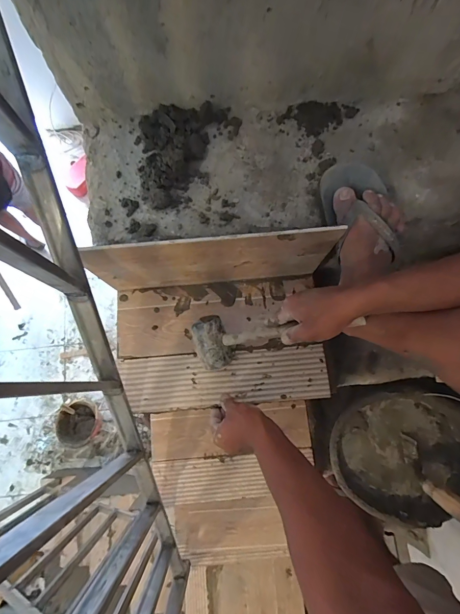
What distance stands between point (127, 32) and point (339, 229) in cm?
38.0

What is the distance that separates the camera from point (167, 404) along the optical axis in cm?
61.2

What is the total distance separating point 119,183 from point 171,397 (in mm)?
386

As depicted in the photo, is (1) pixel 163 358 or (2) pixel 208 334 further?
(1) pixel 163 358

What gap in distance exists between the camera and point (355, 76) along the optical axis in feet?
1.687

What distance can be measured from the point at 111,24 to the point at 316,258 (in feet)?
1.424

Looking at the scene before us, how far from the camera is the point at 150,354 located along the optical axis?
63.3 cm

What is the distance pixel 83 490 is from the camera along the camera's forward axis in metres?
0.403

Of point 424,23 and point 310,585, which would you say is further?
point 424,23

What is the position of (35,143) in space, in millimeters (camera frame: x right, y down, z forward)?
(-214, -179, 358)

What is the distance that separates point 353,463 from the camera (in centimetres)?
69.3

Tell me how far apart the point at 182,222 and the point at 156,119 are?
18.1cm

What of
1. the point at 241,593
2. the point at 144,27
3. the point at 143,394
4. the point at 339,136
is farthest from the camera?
the point at 241,593

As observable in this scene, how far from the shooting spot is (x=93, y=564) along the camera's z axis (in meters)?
1.516

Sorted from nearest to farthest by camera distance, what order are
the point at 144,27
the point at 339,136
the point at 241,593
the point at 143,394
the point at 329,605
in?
the point at 329,605 → the point at 144,27 → the point at 339,136 → the point at 143,394 → the point at 241,593

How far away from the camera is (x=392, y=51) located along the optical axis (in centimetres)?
48.3

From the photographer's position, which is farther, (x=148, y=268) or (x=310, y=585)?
(x=148, y=268)

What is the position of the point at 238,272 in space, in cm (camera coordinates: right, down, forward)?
(1.5, -6.4, 61.0)

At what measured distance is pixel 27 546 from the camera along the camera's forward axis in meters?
0.272

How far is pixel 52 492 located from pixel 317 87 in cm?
228.5

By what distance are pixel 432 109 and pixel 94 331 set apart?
0.682 m

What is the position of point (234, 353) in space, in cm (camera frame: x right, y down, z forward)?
(0.8, 9.0, 63.0)

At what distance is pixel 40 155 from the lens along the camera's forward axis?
0.368 meters
